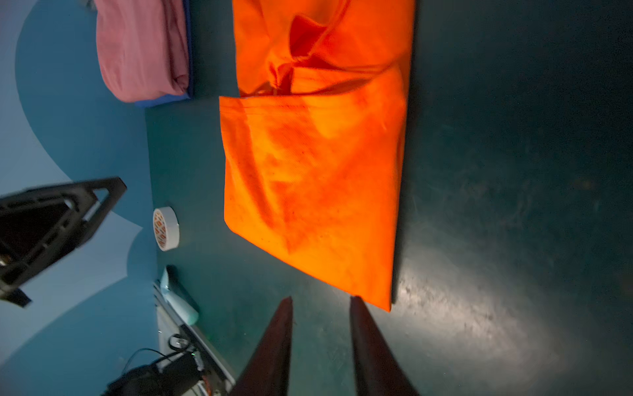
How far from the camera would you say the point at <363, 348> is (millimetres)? ~71 mm
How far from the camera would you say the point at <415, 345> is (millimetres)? ~186 mm
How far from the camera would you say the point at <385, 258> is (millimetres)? ~175 mm
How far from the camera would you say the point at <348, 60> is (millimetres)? ~187 mm
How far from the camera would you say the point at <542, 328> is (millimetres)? ~136 mm
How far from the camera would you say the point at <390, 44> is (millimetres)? ~168 mm
